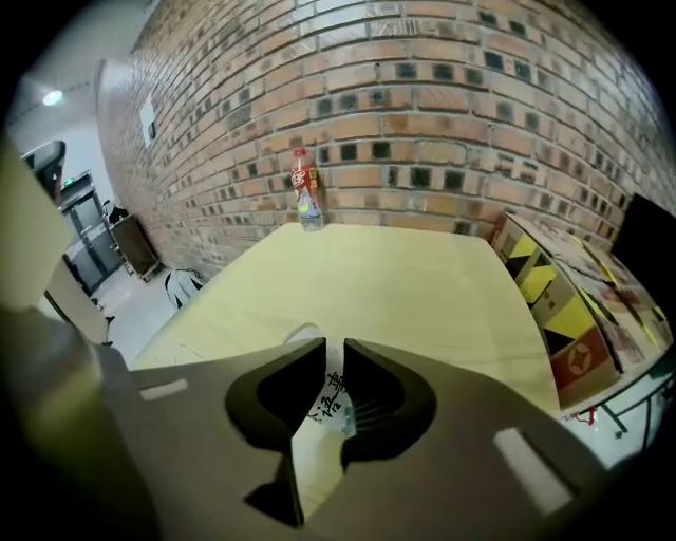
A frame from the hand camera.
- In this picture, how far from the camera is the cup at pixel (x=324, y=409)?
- ~12 centimeters
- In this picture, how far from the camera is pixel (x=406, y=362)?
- ~7 centimeters
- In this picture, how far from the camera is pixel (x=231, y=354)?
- ~16 centimeters
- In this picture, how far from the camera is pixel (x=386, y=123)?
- ~26 centimeters
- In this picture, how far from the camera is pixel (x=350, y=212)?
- ~42 centimeters
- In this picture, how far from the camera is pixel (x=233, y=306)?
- ~23 centimeters
